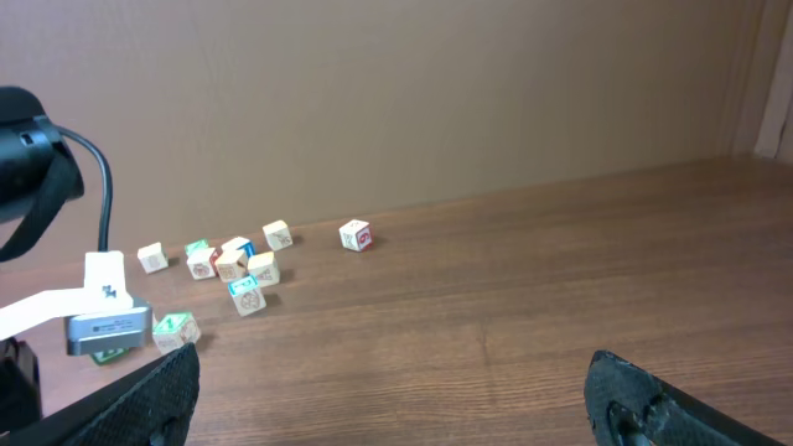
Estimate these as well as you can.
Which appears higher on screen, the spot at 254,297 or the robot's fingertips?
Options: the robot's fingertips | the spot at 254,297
the spot at 254,297
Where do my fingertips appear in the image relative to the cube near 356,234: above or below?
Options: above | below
below
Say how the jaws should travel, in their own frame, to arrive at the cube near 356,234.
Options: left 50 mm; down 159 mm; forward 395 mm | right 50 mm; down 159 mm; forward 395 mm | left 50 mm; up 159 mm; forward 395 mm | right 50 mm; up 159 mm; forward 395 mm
left 50 mm; down 159 mm; forward 395 mm
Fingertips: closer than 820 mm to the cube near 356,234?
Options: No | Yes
Yes
